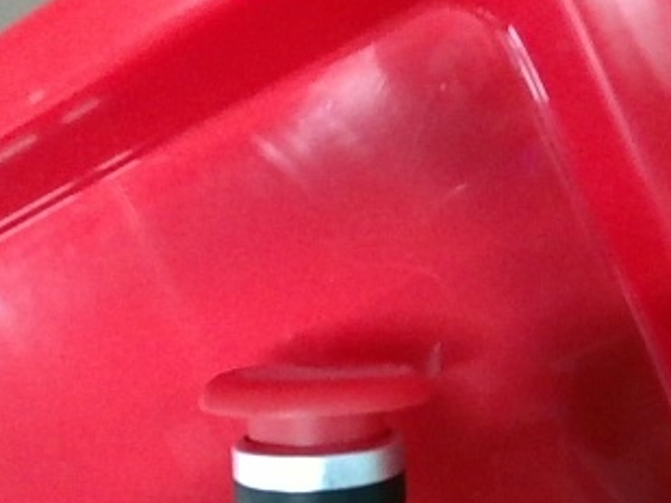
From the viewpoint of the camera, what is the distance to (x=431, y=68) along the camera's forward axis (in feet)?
0.490

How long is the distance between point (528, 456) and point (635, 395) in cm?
2.4

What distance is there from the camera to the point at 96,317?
177 millimetres

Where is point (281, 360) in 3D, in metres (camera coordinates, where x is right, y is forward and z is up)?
(-0.011, 0.169, -0.022)

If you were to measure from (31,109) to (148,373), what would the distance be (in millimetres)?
61

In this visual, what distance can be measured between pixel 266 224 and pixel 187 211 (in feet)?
0.052

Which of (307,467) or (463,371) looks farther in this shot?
(463,371)

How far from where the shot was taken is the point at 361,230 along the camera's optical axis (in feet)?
0.521

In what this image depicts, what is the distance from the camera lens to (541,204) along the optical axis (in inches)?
5.88

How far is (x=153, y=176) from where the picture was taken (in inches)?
6.57

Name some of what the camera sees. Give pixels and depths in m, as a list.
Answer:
- red-capped button (318, 467): 0.131 m
- tray wall (593, 53): 0.123 m

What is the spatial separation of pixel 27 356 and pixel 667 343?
0.131 metres

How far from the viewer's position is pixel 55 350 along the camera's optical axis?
18.1 cm

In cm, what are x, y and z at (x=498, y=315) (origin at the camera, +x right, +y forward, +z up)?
(3.1, 15.6, -1.2)

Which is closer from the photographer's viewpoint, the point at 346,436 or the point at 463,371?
the point at 346,436

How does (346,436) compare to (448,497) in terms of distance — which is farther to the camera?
(448,497)

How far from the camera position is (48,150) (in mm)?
156

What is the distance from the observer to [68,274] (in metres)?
0.176
